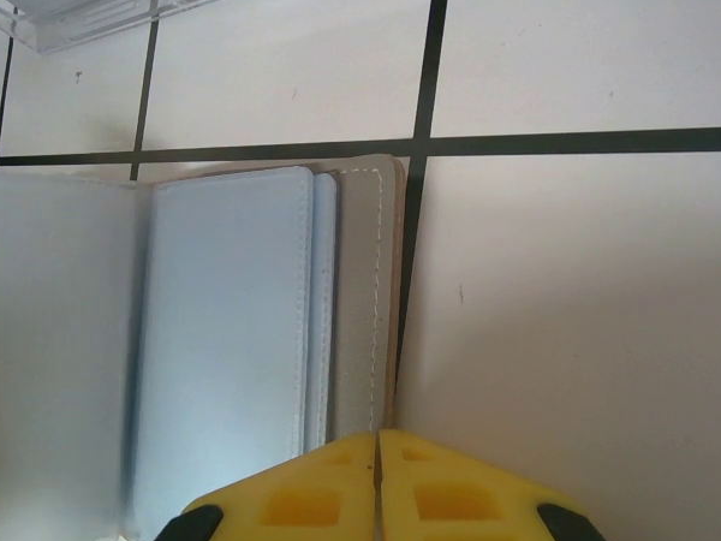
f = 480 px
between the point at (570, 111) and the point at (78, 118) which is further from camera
the point at (78, 118)
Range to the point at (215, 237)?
around 11.6 centimetres
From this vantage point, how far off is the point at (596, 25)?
around 8.5 centimetres
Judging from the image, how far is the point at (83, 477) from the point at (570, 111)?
around 14.1 centimetres
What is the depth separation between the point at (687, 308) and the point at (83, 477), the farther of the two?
around 4.6 centimetres
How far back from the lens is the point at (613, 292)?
around 7.9 centimetres
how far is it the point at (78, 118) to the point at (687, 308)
around 19.2 centimetres
